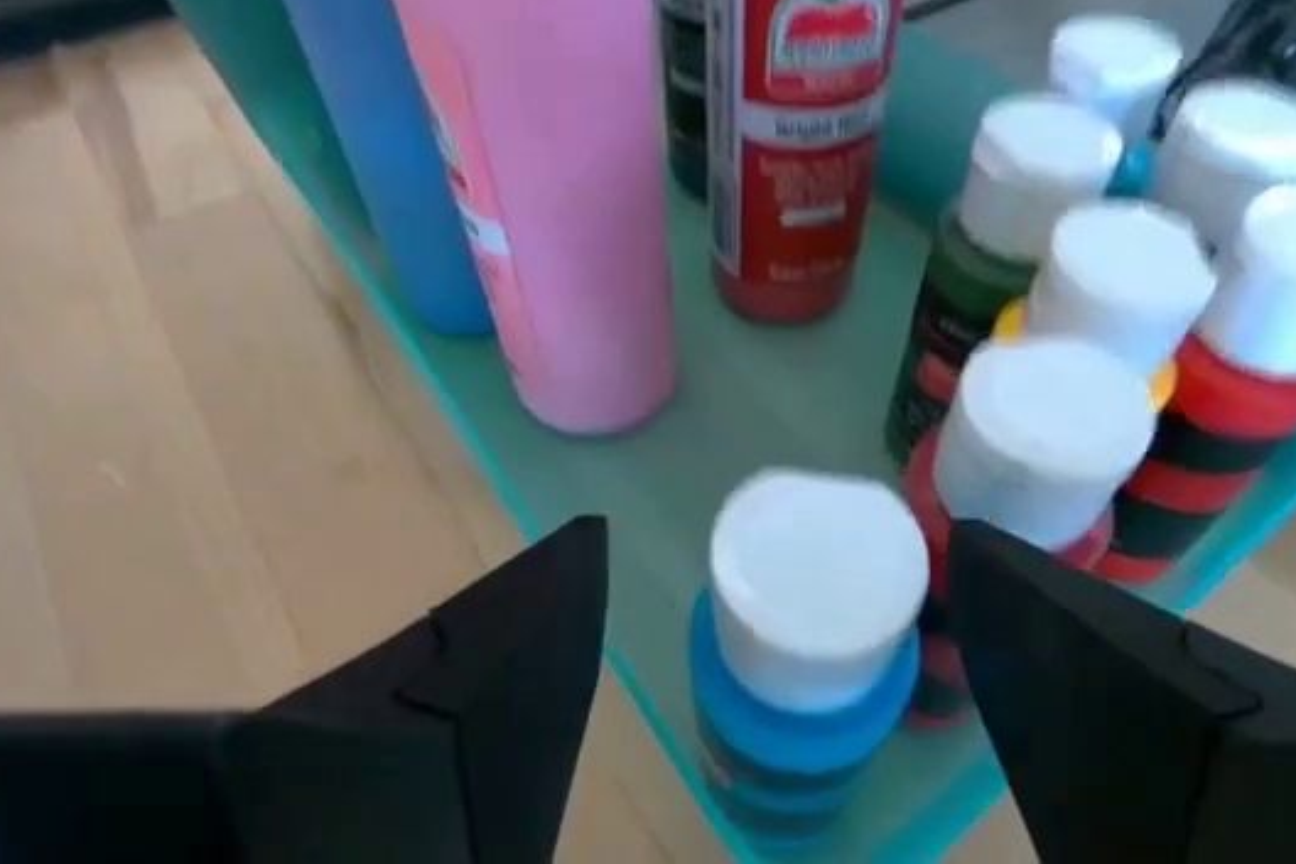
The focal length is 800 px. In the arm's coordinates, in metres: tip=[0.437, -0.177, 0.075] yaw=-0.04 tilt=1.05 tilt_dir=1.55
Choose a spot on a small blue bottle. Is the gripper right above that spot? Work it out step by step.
Small blue bottle: at (803, 681)
Going straight down, the gripper lands at: (787, 552)
Gap right in the image ≈ 0.001 m
Gap up in the image ≈ -0.018 m
Image right, in the arm's axes = (cos(yaw), sin(yaw)) = (cos(-0.04), sin(-0.04)) = (0.999, -0.040)
Image up, in the arm's axes = (-sin(yaw), cos(yaw)) = (0.040, 0.999)
Move = gap right * image right + gap up * image up = 0.001 * (0.999, -0.040) + (-0.018) * (0.040, 0.999) = (0.000, -0.018) m
Goal = tip + move = (0.437, -0.177) + (0.000, -0.018) = (0.437, -0.195) m
Length of the move = sqrt(0.000^2 + (-0.018)^2) = 0.018 m
Lined up (within 0.02 m)? 0.018 < 0.02, so yes
